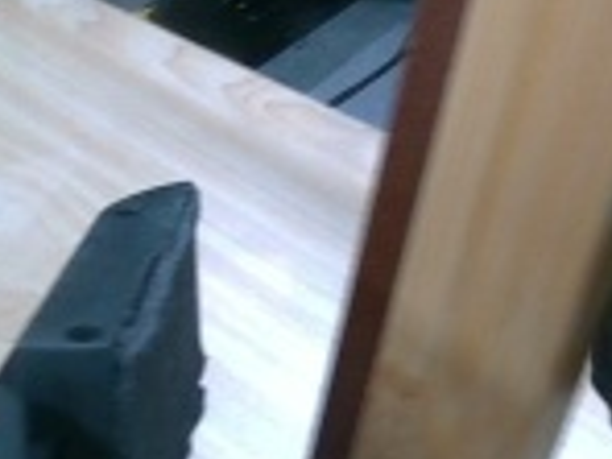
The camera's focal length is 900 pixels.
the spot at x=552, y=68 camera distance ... 7.4 centimeters
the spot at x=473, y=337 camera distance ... 8.7 centimeters
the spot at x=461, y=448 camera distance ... 9.1 centimeters
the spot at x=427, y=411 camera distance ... 9.3 centimeters
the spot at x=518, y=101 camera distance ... 7.8 centimeters
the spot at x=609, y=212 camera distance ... 6.9 centimeters
